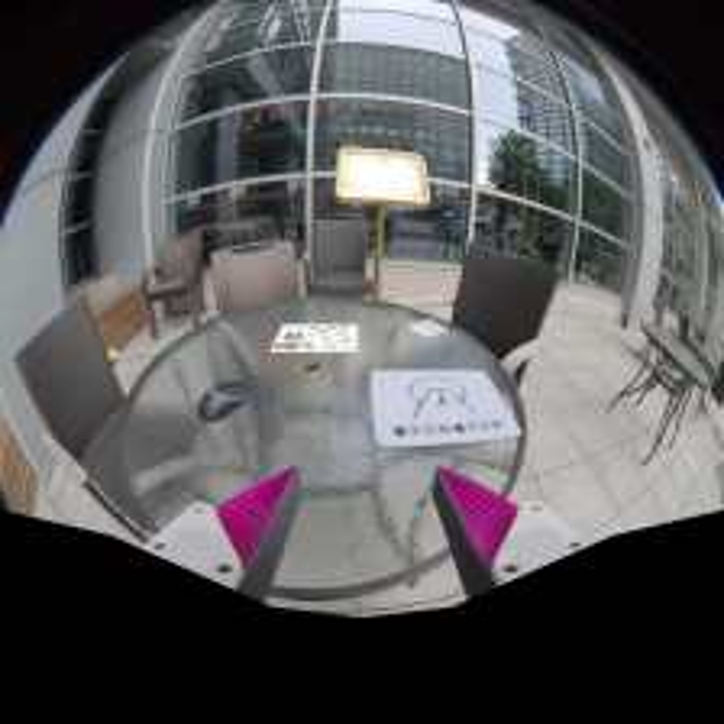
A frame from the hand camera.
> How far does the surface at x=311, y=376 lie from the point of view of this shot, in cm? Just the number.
58.3
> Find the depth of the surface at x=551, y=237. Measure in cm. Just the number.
290.2
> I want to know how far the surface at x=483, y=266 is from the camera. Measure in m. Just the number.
1.262
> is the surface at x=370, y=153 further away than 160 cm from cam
No.
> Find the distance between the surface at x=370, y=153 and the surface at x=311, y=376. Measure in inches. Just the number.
46.1
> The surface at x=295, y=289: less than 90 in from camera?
Yes.
